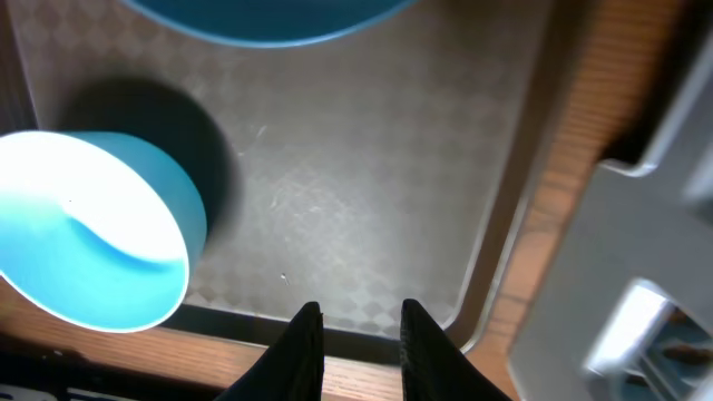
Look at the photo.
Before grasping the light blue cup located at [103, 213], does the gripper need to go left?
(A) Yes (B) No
A
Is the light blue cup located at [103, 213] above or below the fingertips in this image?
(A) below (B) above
B
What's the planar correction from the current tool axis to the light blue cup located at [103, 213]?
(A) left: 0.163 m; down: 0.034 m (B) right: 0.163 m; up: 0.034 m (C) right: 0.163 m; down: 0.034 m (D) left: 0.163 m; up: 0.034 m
A
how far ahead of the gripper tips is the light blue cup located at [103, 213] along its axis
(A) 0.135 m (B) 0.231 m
A
